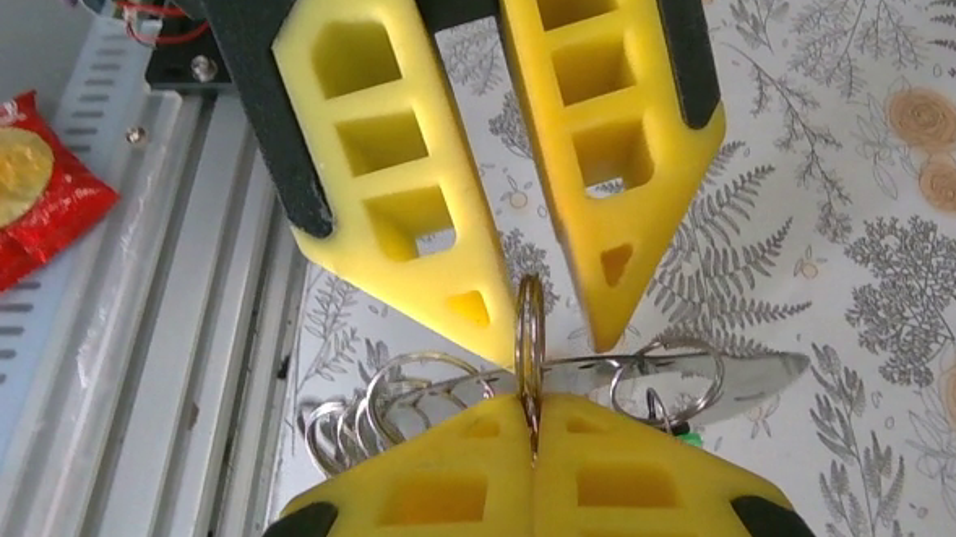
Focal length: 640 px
Q: lateral offset of the red packet from the end effector's fingertips.
[A] left by 0.23 m
[B] right by 0.23 m
-> [A] left by 0.23 m
Forward gap along the approach axis between gripper tips and the red packet?
[A] 0.20 m
[B] 0.36 m
-> [A] 0.20 m
